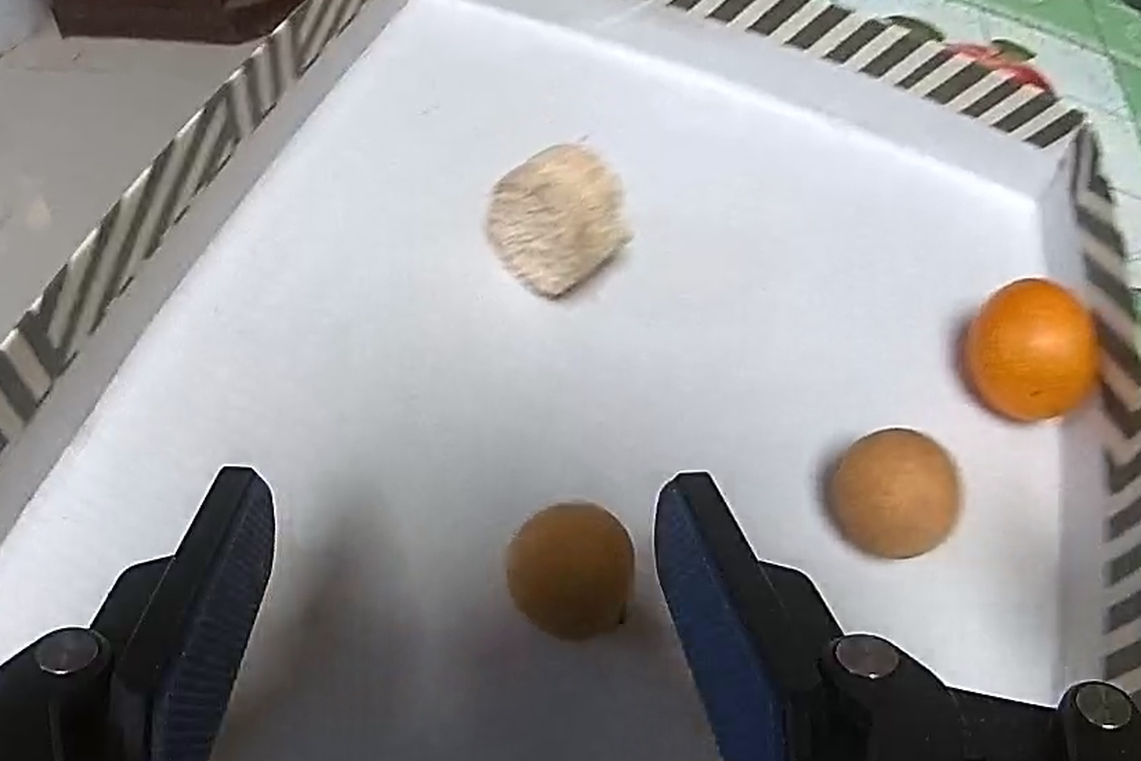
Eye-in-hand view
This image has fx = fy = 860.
**Question:** Starting at the brown round fruit at (567, 567) in the picture, which direction, right or left, leads horizontally to the orange at (1028, 349)? Answer in JSON.
**Answer:** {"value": "right"}

**Question:** After mirroring the image left-to-right, would the brown round fruit at (567, 567) sit to the left or right of the orange at (1028, 349)? Answer in JSON.
**Answer:** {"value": "right"}

